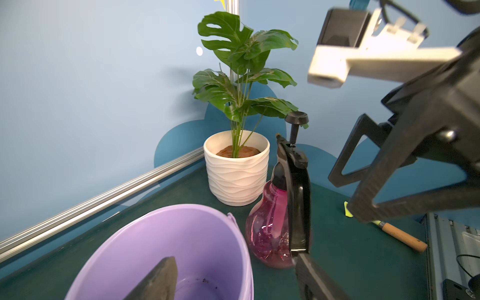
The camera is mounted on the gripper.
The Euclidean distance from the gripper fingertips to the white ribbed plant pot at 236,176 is 348 millimeters.
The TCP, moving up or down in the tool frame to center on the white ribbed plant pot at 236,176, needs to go 144 millimeters down.
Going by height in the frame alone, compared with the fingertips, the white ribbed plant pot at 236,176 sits higher.
